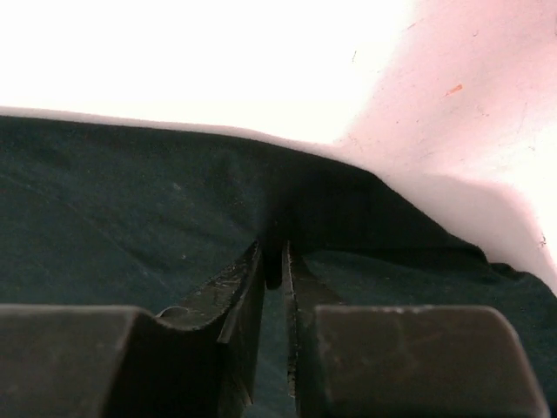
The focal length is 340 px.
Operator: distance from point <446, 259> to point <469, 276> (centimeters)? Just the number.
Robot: 1.3
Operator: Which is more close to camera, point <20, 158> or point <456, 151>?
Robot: point <456, 151>
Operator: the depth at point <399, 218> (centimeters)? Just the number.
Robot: 13.0
